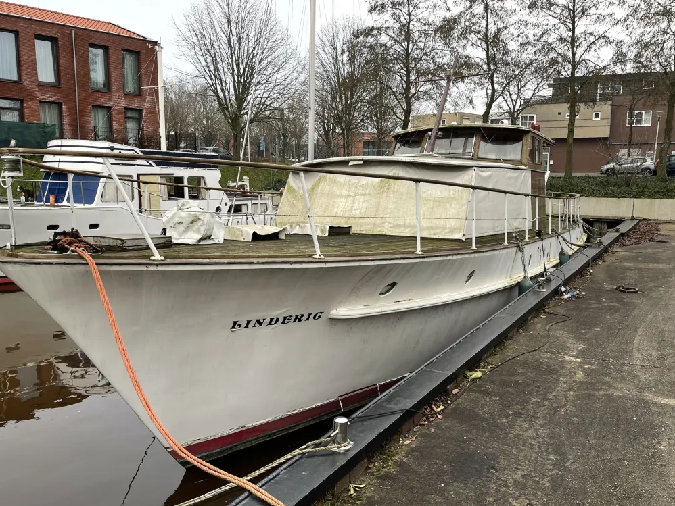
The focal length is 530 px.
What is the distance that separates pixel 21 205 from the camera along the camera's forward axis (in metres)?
13.8

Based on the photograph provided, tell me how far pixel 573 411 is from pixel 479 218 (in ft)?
11.6

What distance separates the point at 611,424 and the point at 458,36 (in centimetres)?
2282

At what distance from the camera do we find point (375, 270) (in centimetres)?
507

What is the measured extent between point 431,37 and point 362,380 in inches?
851

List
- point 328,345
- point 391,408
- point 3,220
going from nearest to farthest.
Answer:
point 391,408 < point 328,345 < point 3,220

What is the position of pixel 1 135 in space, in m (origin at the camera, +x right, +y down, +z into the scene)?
(-14.49, -5.08, 22.25)

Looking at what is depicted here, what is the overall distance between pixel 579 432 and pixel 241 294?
2934 millimetres

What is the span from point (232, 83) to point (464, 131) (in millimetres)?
21572

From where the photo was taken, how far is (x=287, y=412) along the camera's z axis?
5.08 meters

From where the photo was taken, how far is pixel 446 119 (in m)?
29.0

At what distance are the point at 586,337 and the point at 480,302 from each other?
136 cm

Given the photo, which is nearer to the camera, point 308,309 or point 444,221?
point 308,309

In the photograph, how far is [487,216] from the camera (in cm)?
805

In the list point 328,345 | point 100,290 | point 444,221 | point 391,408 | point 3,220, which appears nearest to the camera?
point 100,290

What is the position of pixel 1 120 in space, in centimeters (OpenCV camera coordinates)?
(-1540, -608, 2365)

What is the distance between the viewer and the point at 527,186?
9.03 m

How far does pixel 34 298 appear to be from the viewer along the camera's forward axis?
3.90m

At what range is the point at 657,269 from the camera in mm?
11684

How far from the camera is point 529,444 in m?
4.12

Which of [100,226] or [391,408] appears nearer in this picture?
[391,408]

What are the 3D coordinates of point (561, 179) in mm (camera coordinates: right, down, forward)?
(11708, -3874, 28188)

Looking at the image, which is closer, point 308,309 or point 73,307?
point 73,307
